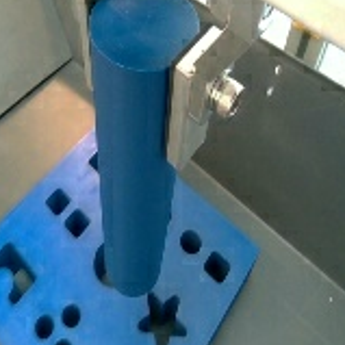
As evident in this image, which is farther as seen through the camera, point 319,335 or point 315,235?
point 315,235

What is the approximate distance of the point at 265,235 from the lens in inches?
16.93

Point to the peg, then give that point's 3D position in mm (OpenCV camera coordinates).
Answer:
[135,161], at (-15, -3, 137)

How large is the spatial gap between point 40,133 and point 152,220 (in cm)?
36.9

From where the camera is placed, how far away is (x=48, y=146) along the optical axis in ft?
1.54

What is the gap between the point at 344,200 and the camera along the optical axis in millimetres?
369

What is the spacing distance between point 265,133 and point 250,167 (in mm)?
41

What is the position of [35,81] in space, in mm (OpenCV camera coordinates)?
(-219, -110, 520)

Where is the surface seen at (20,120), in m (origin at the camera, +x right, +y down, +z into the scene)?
(-0.230, -0.060, 0.489)

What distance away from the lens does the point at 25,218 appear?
35.4 cm

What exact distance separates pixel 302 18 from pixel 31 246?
32.4 centimetres

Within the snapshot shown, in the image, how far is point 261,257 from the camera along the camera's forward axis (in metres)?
0.42

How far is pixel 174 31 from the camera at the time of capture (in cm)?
11.9

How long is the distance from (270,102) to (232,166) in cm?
8.2

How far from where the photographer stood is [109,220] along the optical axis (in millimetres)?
173

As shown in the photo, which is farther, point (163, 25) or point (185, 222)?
point (185, 222)

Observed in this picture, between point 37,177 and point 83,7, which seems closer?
point 83,7

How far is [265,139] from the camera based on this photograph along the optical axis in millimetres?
396
